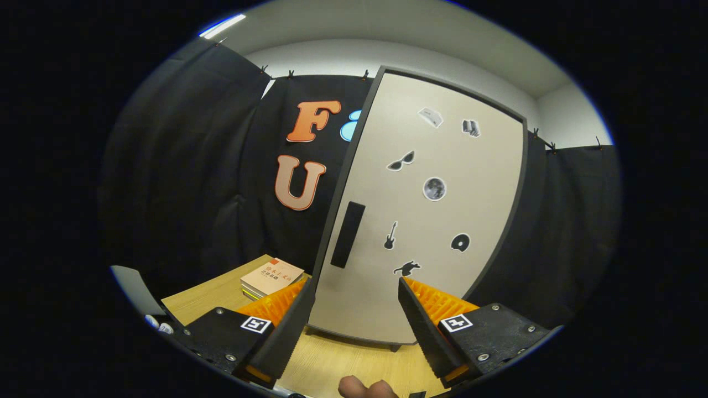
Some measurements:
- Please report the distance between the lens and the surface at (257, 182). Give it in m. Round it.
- The camera sees the surface at (257, 182) at a depth of 0.87 m.
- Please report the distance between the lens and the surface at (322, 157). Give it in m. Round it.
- The camera sees the surface at (322, 157) at a depth of 0.80 m.
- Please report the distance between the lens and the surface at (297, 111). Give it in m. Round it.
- The camera sees the surface at (297, 111) at a depth of 0.80 m.
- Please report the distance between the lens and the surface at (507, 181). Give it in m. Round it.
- The camera sees the surface at (507, 181) at a depth of 0.24 m.
